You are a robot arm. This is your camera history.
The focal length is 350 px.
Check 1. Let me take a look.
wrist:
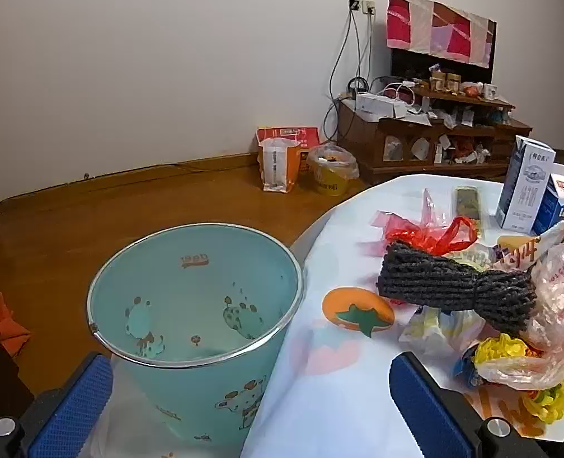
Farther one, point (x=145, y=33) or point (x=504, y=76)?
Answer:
Point (x=504, y=76)
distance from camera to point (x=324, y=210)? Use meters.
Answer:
1.68 meters
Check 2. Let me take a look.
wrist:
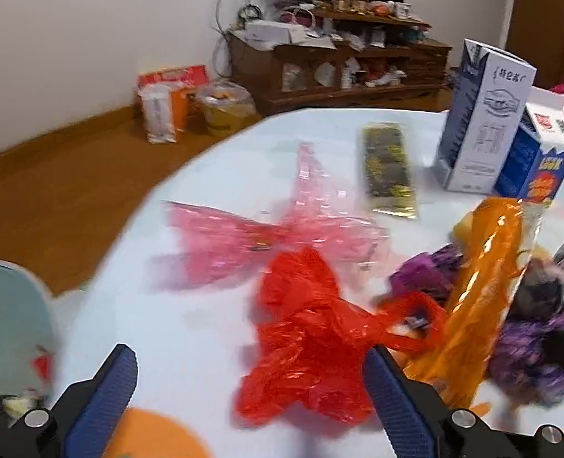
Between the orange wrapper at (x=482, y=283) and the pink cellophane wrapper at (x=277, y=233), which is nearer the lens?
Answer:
The orange wrapper
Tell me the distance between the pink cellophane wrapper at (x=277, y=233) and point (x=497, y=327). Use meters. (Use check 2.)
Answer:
0.12 meters
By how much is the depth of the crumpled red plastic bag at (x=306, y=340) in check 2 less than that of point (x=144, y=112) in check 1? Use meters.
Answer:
1.66 meters
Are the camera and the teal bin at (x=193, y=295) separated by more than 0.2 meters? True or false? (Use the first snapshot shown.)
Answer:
True
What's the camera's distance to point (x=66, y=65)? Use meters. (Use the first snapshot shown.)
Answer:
1.50 meters
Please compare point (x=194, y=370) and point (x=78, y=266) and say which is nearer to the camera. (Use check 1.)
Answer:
Point (x=194, y=370)
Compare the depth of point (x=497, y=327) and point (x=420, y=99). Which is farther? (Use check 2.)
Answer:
Point (x=420, y=99)
